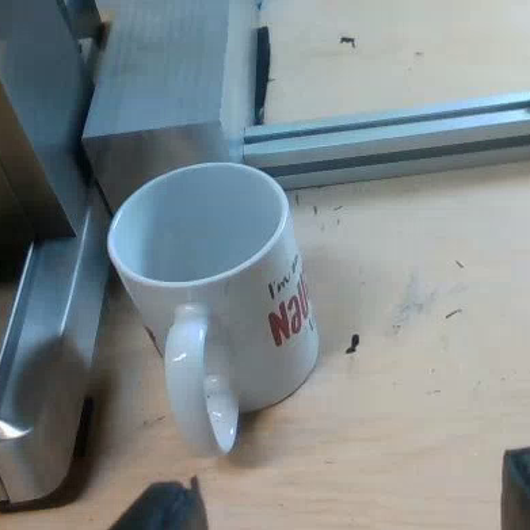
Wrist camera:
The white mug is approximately 2.9 inches in width.
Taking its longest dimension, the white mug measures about 4.7 inches.
